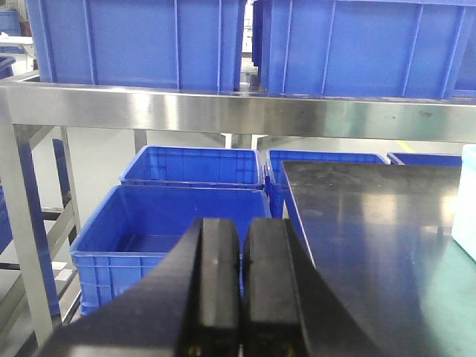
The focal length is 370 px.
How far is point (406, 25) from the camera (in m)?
0.583
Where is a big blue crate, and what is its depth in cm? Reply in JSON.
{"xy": [164, 44], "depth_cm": 57.2}
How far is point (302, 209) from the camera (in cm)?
45.4
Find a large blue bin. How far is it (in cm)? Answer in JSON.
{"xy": [271, 187], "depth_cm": 112.7}
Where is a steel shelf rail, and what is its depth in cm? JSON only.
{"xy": [33, 104], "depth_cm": 54.9}
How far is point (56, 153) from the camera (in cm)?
132.7
